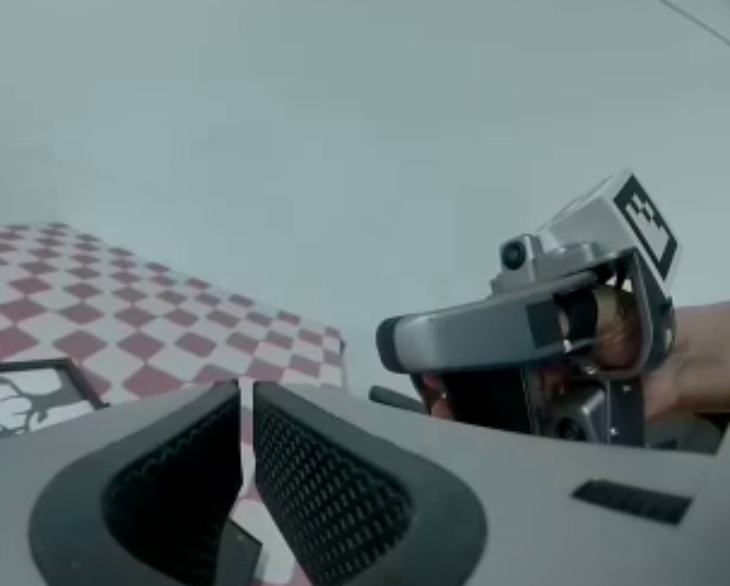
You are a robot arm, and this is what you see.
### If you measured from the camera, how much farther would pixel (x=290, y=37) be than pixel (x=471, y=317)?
Approximately 69.9 centimeters.

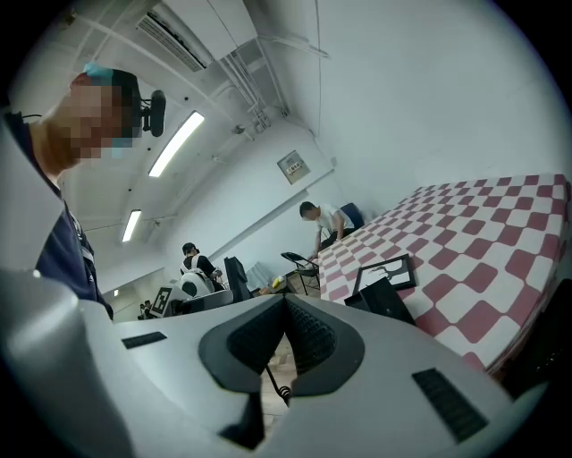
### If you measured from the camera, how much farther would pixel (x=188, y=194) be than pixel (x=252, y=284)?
Approximately 50.2 centimeters.

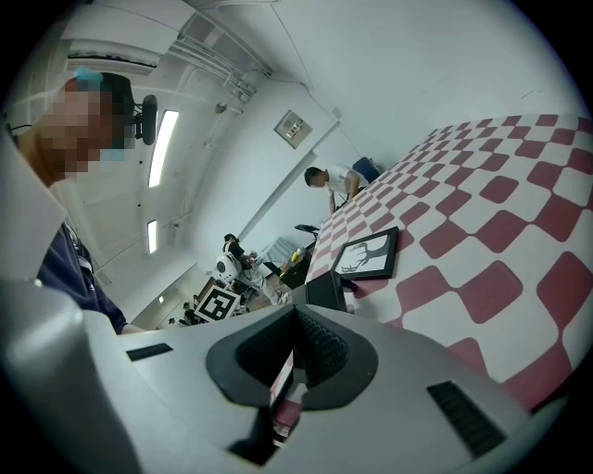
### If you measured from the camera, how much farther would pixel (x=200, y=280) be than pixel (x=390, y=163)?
Approximately 290.8 centimeters.

